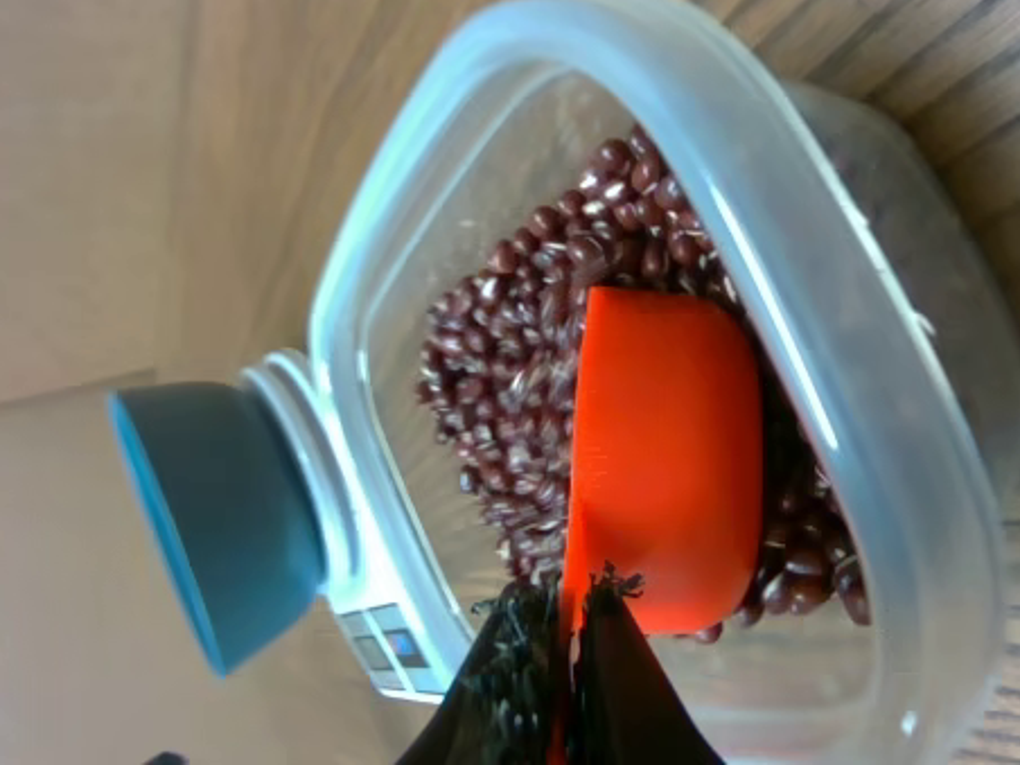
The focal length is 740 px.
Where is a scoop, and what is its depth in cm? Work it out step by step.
Pixel: (664, 517)
Opposite edges: (574, 457), (760, 470)
Size in the image = √((760 - 574)² + (470 - 457)²) = 186 px
True size ≈ 3.0 cm
Distance = focal length × true size / size in the image = 740 × 3.0 / 186 = 11.9 cm
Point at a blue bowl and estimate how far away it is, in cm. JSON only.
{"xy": [222, 493], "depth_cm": 34.4}
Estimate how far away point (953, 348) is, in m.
0.119
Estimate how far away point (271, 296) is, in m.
0.477
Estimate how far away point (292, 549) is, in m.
0.366
